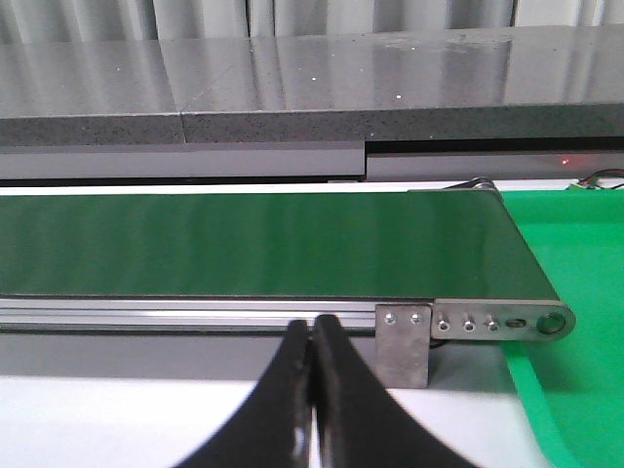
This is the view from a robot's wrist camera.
How far apart sideways are the gripper tips and the green tray at (x=572, y=229), and in what direction? Reply in plain English. Answer: 25 cm right, approximately.
How far ahead of the fingertips is the green tray at (x=572, y=229), measured along the gripper's pointing direction? Reply in plain English. Answer: Something like 35 cm.
